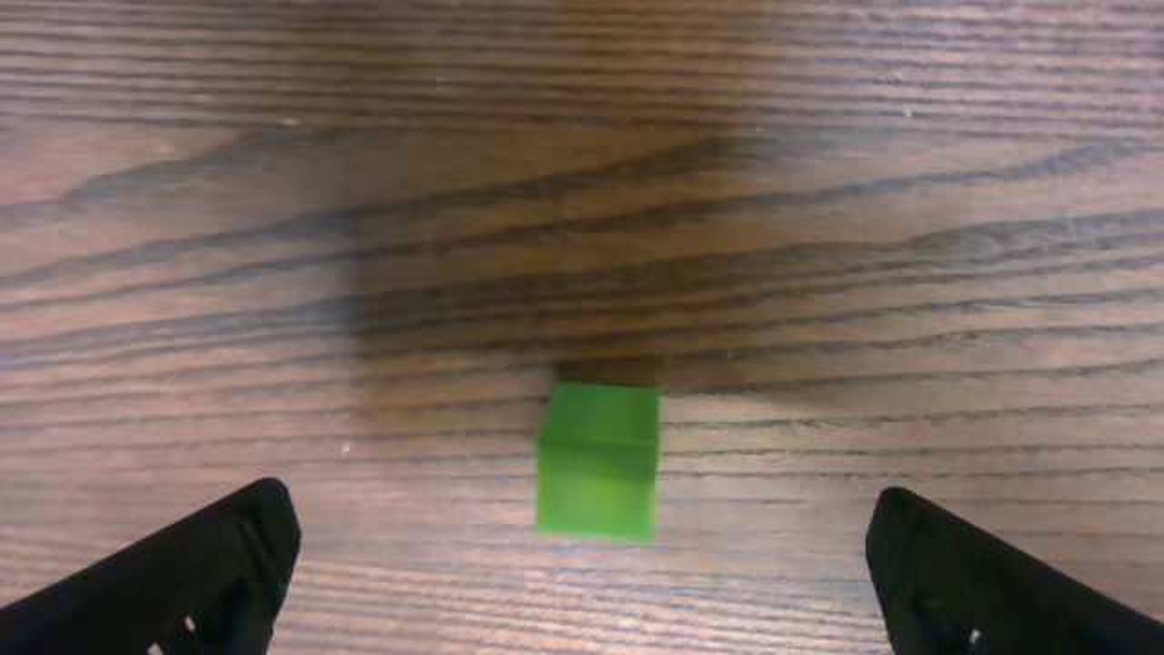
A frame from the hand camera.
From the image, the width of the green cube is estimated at 1.0 inches.
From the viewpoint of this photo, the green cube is 4.9 inches away.
